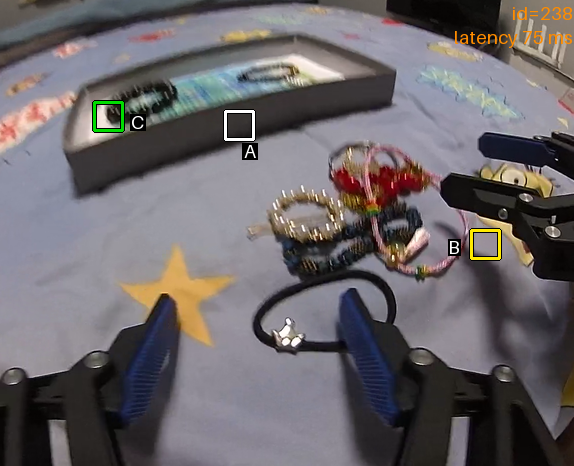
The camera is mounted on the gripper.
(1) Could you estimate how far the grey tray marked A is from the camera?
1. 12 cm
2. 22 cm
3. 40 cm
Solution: 2
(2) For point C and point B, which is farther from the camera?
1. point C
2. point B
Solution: 1
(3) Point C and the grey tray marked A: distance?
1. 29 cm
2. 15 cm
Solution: 2
